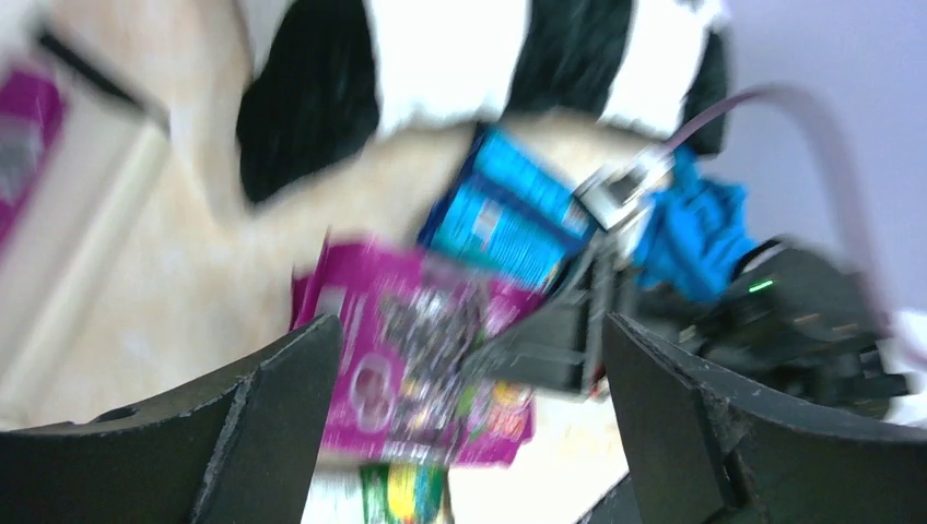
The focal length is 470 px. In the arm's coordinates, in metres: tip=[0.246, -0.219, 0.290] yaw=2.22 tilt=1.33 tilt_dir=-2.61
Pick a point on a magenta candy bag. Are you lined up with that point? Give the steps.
Magenta candy bag: at (420, 306)
Where the gripper would land if it went straight down: (362, 395)
Error right in the image ~ 0.028 m
Error up in the image ~ 0.053 m
Image right, in the arm's axes = (cos(yaw), sin(yaw)) = (cos(2.22), sin(2.22)) = (-0.605, 0.797)
Image up, in the arm's axes = (-sin(yaw), cos(yaw)) = (-0.797, -0.605)
Move = error right * image right + error up * image up = 0.028 * (-0.605, 0.797) + 0.053 * (-0.797, -0.605) = (-0.059, -0.010) m
Goal = tip + move = (0.246, -0.219) + (-0.059, -0.010) = (0.187, -0.229) m
Length of the move = sqrt((-0.059)**2 + (-0.010)**2) = 0.060 m
Lined up (within 0.02 m)? 0.060 >= 0.02, so no
